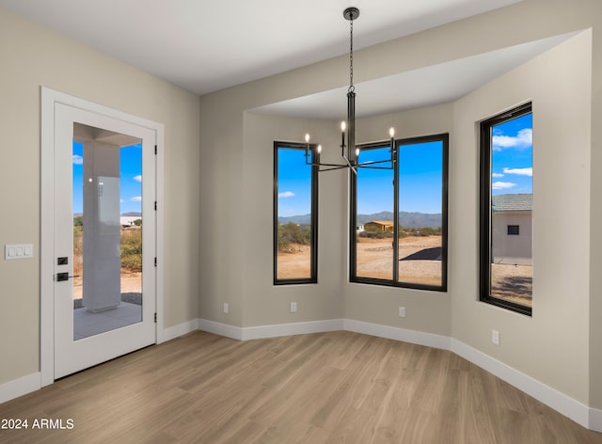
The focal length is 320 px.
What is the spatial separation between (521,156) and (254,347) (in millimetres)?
3302

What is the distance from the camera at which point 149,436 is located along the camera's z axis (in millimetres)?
2086

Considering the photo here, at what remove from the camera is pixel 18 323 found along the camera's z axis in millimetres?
2561

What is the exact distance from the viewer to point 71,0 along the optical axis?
241 centimetres

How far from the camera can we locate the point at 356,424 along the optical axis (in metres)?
2.24

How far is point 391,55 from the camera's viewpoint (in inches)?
115

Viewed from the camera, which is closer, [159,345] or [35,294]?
[35,294]

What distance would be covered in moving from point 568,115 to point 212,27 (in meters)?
2.90

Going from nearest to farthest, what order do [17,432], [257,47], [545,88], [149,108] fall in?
1. [17,432]
2. [545,88]
3. [257,47]
4. [149,108]

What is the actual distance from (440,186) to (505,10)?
5.75 ft

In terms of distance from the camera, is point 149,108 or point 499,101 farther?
point 149,108

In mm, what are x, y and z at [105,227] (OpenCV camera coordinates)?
(-1949, 52, 3209)

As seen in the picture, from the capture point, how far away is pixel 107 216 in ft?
10.6

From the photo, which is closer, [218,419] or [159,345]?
[218,419]

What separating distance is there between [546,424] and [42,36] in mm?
4936

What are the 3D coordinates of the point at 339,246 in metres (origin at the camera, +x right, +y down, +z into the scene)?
(0.50, 0.33, 4.19)

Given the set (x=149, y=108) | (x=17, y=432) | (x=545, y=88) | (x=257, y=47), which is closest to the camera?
(x=17, y=432)

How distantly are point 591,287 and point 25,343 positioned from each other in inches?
168

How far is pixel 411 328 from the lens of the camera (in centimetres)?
376

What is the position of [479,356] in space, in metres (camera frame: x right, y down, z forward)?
(1.76, 1.33, 3.18)

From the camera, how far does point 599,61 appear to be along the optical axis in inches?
85.7

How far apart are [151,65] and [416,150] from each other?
3.11 metres

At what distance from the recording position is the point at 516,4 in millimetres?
2402
